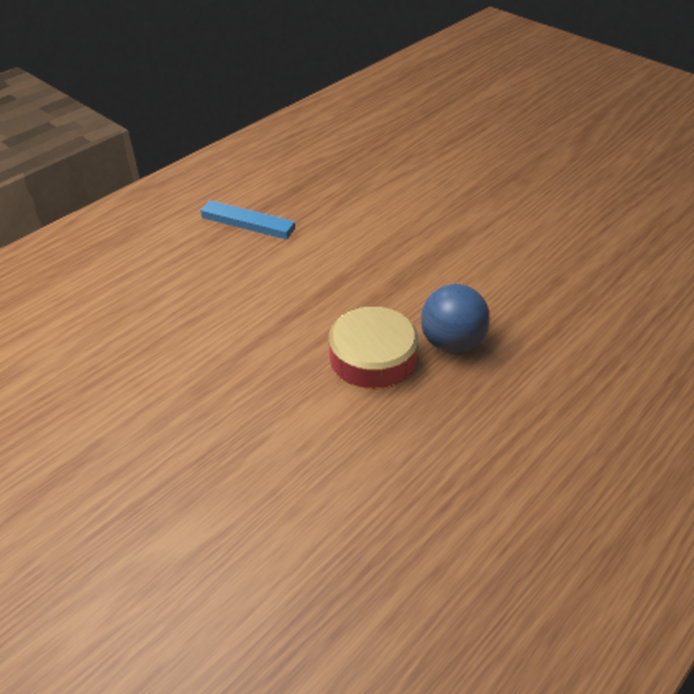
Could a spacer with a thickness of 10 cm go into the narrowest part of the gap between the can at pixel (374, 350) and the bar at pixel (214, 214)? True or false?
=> true
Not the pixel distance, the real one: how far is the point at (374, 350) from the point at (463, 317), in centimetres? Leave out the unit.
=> 9
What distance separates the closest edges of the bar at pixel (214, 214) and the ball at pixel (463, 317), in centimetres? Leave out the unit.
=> 21
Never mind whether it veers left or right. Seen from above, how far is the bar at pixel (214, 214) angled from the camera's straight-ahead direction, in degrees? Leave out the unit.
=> 67
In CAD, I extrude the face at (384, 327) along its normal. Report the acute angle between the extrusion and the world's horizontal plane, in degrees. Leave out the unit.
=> 90
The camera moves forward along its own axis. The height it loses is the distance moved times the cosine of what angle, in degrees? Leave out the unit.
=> 45
